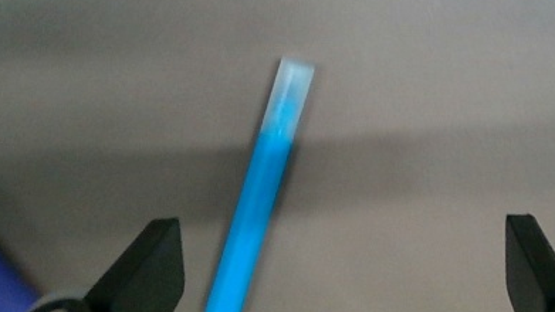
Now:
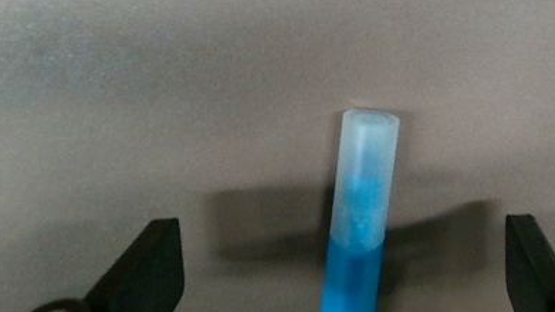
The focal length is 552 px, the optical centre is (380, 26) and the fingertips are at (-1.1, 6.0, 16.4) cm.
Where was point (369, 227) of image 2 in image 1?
[285, 134]
